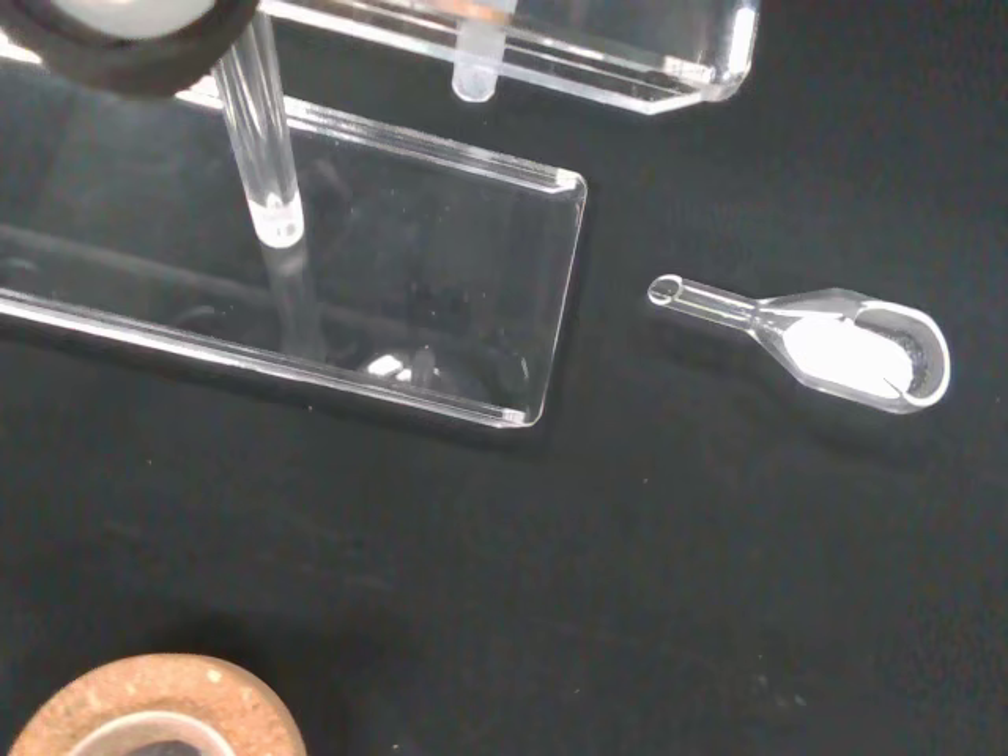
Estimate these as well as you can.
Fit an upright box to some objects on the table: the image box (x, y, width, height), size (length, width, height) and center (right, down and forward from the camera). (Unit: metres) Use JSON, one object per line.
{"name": "glass weighing funnel", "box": [649, 276, 302, 138], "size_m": [0.101, 0.032, 0.023], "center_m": [0.102, -0.014, 0.329]}

